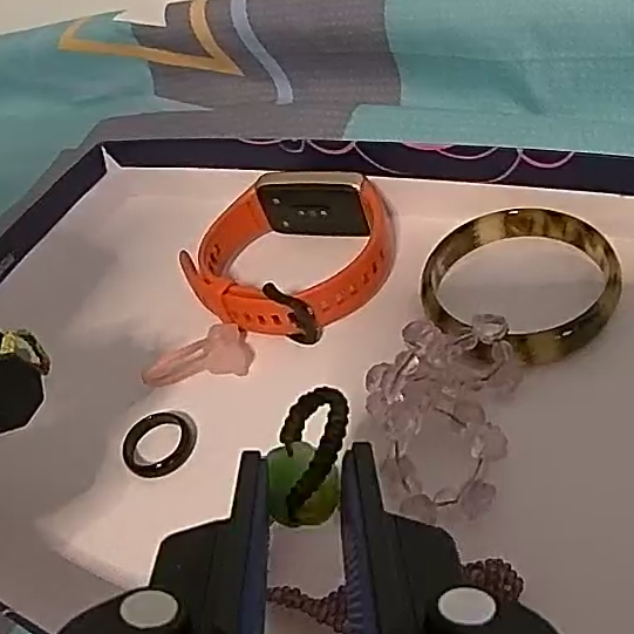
Which of the green bead located at [285, 465] or the watch survives longer if the picture is cropped downward from its top?
the green bead
Would the watch need a longer hook than the green bead located at [285, 465] to pull it in to the camera?
yes
Measuring in pixels up from the bottom edge of the photo, is the watch at a lesser height than the green bead located at [285, 465]?
no
